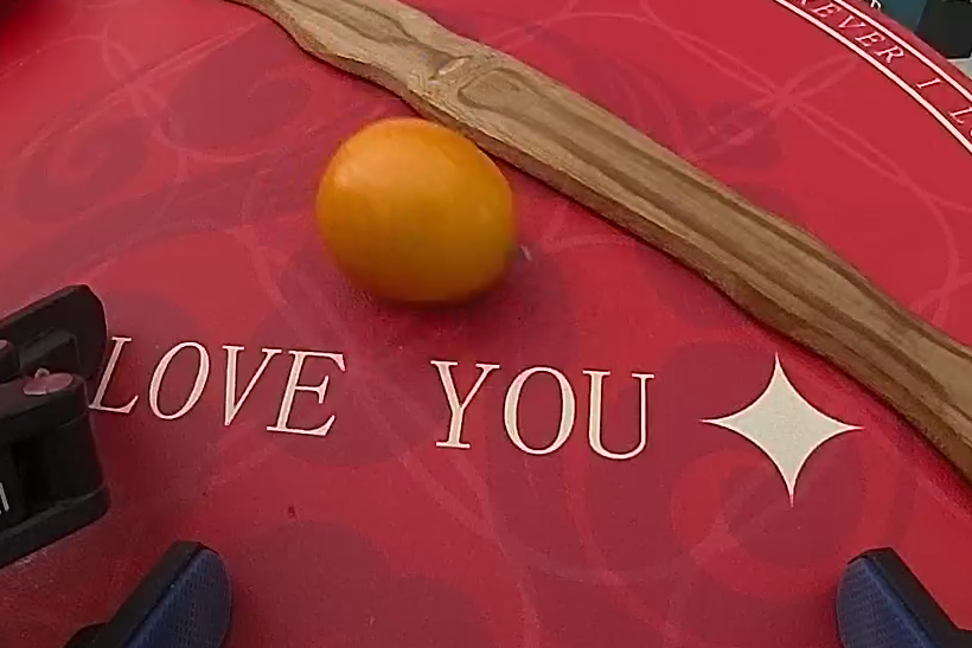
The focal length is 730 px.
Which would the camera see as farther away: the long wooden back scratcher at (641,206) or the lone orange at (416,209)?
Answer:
The farther one is the long wooden back scratcher.
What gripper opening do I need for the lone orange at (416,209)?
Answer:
I'd put it at 3.6 cm.
